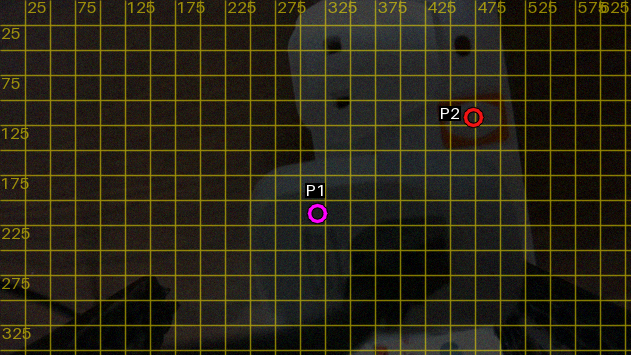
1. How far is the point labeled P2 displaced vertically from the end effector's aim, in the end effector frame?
up by 4.6 centimetres
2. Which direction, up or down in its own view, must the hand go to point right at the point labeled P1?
up
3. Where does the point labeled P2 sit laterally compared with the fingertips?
right by 5.0 centimetres
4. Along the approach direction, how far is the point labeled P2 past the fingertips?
approximately 2.6 centimetres
